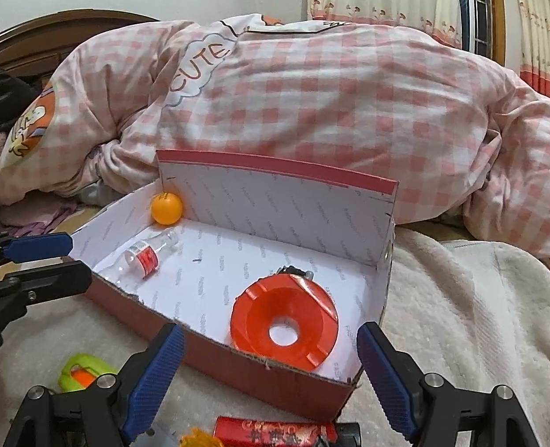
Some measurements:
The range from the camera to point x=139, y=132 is 0.34 m.
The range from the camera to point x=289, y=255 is 0.27 m.
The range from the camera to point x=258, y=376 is 0.12 m.
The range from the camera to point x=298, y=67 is 0.25 m.
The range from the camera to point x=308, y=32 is 0.27 m.
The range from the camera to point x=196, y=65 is 0.31 m.
